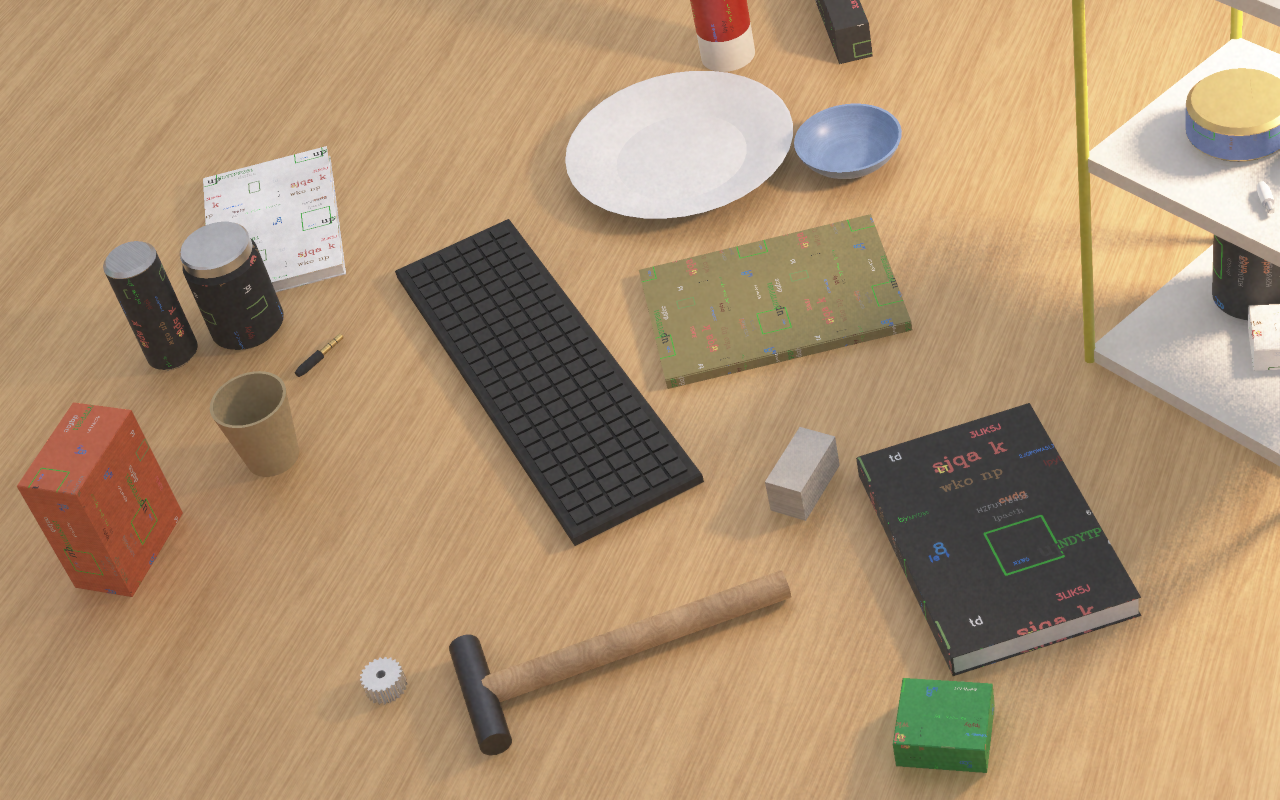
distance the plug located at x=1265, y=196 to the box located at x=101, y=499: 1.01 meters.
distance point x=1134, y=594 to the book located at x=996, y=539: 0.12 meters.
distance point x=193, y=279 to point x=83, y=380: 0.18 meters.
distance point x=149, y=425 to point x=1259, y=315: 1.05 meters.
